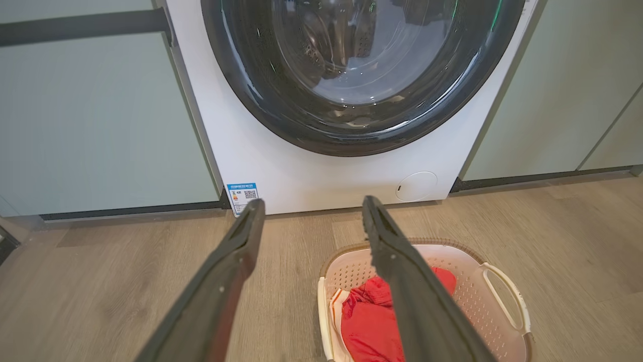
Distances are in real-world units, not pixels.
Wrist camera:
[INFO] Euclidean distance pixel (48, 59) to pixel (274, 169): 42.0 cm
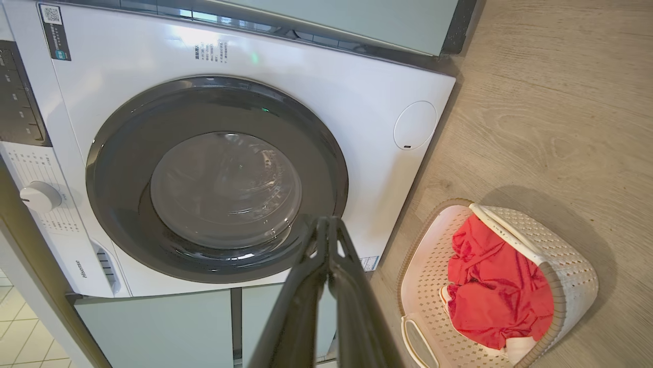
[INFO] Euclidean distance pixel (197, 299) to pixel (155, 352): 28.4 cm
